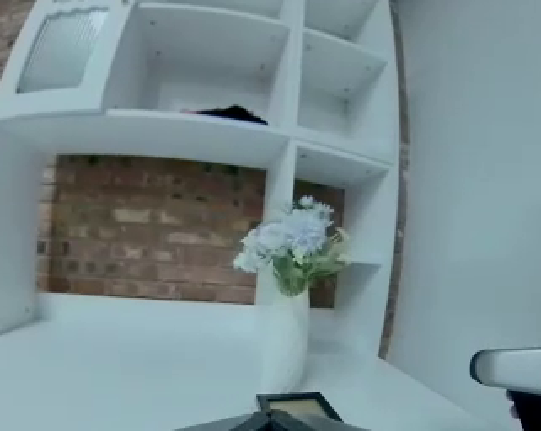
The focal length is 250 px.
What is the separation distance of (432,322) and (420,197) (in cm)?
46.8

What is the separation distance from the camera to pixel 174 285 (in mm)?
742

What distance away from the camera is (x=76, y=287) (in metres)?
0.67

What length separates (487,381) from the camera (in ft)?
0.40

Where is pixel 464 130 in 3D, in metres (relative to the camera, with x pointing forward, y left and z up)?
(0.775, -0.648, 0.323)

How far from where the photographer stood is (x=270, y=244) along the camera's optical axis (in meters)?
0.33

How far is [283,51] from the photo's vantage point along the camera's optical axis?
0.68m

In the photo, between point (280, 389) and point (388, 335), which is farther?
point (388, 335)

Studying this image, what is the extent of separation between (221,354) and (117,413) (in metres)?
0.28

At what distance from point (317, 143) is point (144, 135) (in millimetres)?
405

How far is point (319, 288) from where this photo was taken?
2.733 ft

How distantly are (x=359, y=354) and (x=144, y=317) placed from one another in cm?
60.5

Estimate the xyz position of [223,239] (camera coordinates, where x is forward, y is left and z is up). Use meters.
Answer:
(0.801, 0.149, -0.074)

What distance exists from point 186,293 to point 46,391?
20.07 inches

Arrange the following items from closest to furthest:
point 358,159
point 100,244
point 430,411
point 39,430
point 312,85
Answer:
point 39,430, point 430,411, point 358,159, point 100,244, point 312,85

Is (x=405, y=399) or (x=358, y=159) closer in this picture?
(x=405, y=399)

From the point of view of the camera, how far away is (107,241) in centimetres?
71.3

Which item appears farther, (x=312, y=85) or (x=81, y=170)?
(x=312, y=85)

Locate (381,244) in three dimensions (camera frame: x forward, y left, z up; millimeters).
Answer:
(627, -284, -66)

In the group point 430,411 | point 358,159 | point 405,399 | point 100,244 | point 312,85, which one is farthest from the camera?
point 312,85

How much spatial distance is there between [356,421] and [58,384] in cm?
47.9

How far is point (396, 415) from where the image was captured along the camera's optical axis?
0.30 meters

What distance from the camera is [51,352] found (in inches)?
14.40
